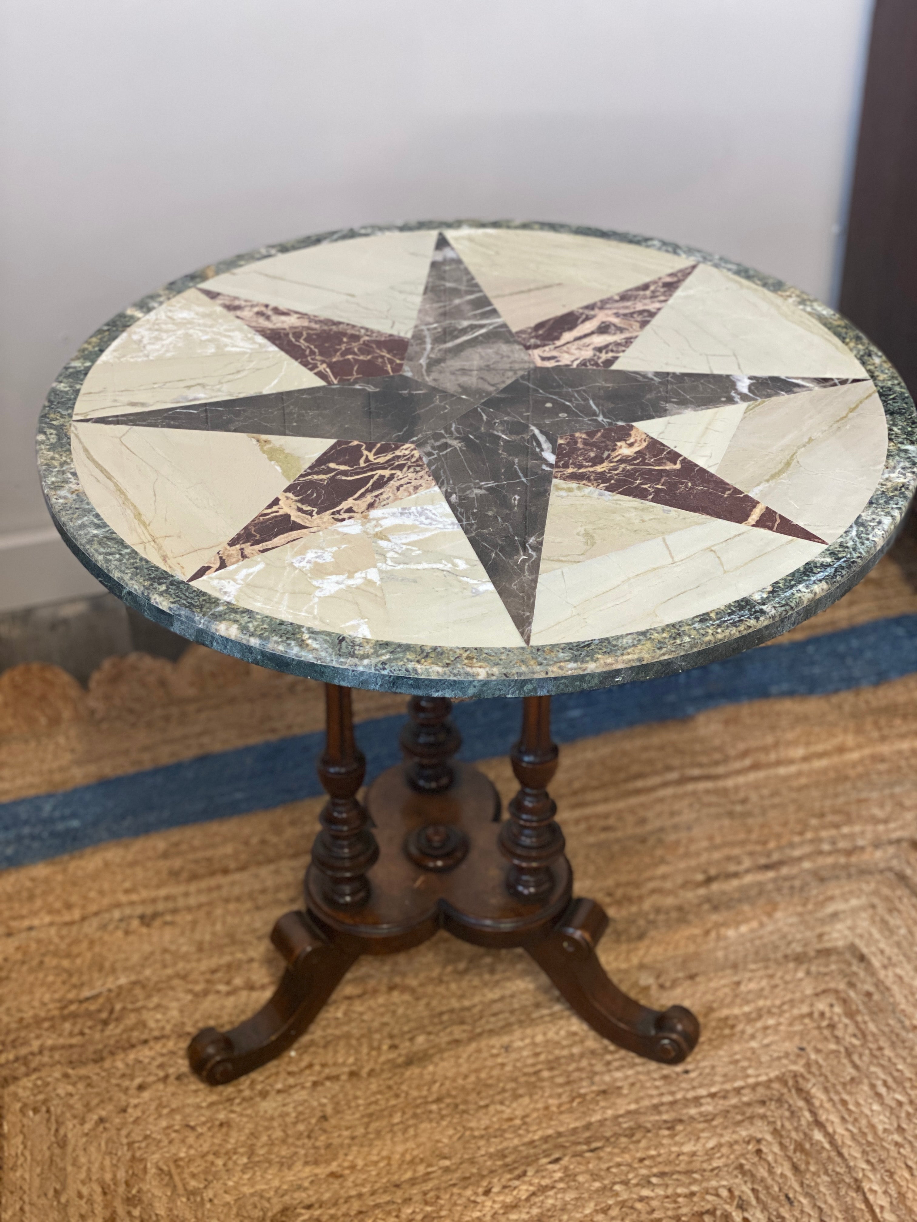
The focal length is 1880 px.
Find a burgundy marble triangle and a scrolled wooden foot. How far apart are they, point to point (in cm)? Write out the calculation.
Burgundy marble triangle: pixel (662, 478), depth ≈ 131.8 cm
Scrolled wooden foot: pixel (281, 1007), depth ≈ 154.3 cm
Gap across the image ≈ 50.7 cm
Depth gap = 154.3 - 131.8 = 22.5 cm
Straight-line distance = √(gap across the image² + depth gap²) = √(50.7² + 22.5²) = 55.5 cm
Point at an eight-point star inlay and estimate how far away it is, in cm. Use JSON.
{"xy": [477, 423], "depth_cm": 137.3}
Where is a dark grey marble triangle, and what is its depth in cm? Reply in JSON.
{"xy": [626, 397], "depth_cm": 140.6}
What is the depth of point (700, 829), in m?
1.761
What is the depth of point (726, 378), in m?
1.425
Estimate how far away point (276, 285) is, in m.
1.552
